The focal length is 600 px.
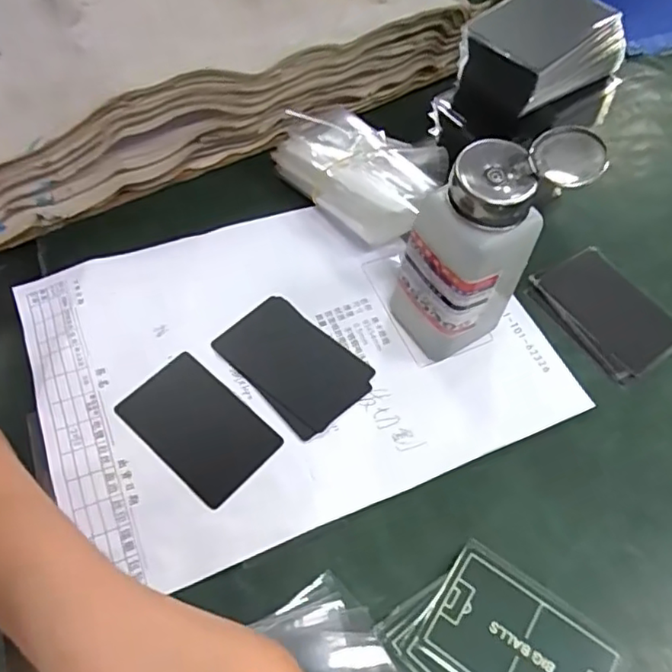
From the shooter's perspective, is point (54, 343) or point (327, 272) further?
point (327, 272)

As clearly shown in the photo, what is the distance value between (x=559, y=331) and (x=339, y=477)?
172 mm

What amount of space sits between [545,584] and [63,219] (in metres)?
0.364

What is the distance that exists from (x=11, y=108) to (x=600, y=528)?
41.1cm

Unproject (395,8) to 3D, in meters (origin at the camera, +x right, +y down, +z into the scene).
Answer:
(0.044, -0.246, 0.451)

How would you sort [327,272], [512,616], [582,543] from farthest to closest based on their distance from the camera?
[327,272]
[582,543]
[512,616]

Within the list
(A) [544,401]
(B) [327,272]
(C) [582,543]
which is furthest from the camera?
(B) [327,272]

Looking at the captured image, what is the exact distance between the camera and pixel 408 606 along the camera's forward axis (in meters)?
0.290

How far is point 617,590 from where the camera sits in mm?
305

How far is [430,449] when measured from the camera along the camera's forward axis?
33.8cm

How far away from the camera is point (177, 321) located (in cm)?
37.3

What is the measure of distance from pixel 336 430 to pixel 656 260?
265 millimetres

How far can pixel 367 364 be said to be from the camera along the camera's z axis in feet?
1.187

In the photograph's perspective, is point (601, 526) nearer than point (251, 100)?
Yes

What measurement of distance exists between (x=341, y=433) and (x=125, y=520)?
123 millimetres

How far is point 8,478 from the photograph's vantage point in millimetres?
265

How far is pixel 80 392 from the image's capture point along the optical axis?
1.122 feet

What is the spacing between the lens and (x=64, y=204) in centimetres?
39.2

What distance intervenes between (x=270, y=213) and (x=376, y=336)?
4.70 inches

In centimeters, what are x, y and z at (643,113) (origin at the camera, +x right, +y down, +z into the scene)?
(26.6, -19.2, 52.0)

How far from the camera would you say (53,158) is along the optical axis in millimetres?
364

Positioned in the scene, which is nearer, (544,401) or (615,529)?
(615,529)

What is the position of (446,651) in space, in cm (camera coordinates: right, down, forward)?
(5.1, 14.5, 27.7)
